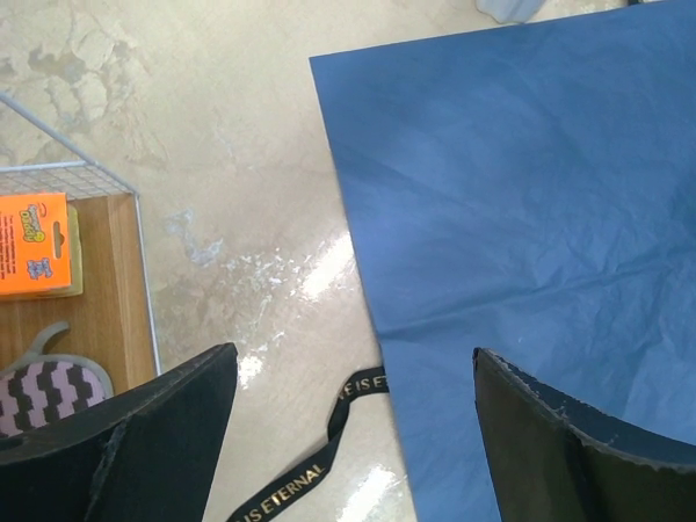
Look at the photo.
Q1. Give me the side offset to the black ribbon, measured from the fingertips.
A1. Around 5.1 cm left.

Q2. you're the gripper. is the paper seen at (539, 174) less than 20 cm from your fingertips? (Y/N)
A2. N

Q3. Determine if the end effector, advanced 10 cm along its pointing direction, would still be short of the black ribbon. (Y/N)
A3. N

